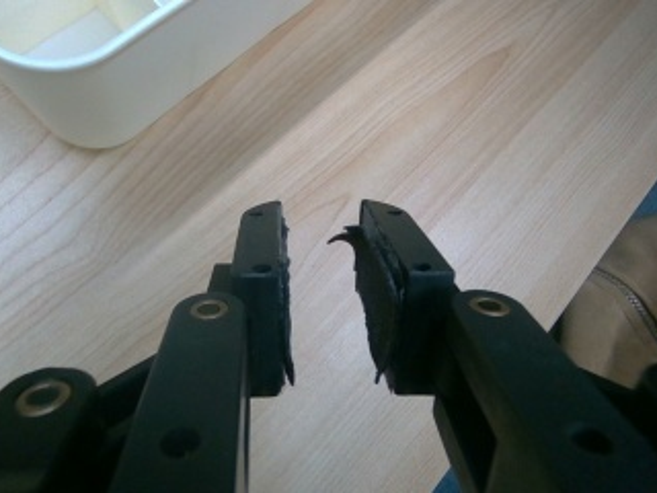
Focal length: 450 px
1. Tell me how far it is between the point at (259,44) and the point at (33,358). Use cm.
17.7
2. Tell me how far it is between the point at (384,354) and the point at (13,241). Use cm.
16.4
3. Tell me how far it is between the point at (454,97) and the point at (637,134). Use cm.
12.7
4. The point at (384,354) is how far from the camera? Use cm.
8.8
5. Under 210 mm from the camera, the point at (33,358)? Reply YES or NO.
YES
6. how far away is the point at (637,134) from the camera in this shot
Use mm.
291
